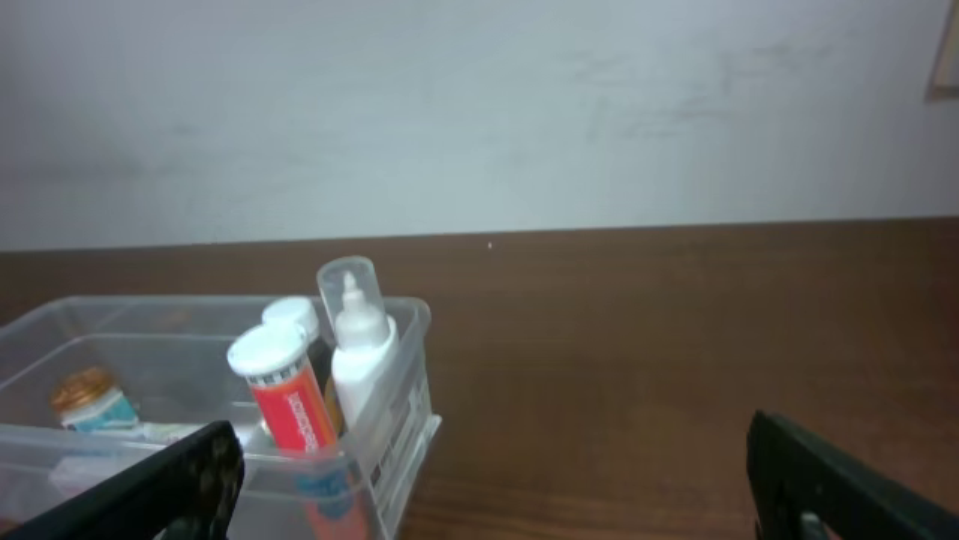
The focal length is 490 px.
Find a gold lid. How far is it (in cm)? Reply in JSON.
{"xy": [81, 389], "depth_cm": 35.9}
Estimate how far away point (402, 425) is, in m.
0.281
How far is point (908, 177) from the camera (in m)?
0.542
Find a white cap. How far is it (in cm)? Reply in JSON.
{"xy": [267, 347], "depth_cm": 22.0}
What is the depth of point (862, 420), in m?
0.300
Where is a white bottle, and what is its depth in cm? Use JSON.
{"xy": [364, 327], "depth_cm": 26.4}
